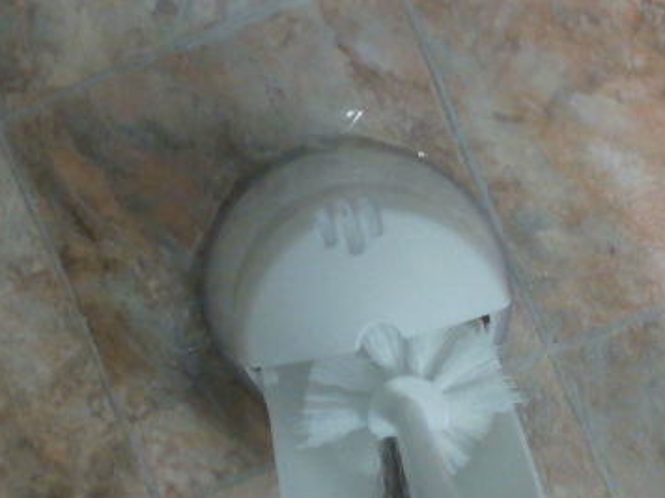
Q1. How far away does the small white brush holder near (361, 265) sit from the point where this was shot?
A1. 13.8 inches.

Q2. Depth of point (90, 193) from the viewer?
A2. 20.5 inches.

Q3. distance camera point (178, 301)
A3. 20.6 inches.

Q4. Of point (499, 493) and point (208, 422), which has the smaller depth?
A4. Point (499, 493).

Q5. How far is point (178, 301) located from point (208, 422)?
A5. 2.3 inches.

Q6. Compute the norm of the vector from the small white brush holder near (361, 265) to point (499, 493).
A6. 4.5 inches.

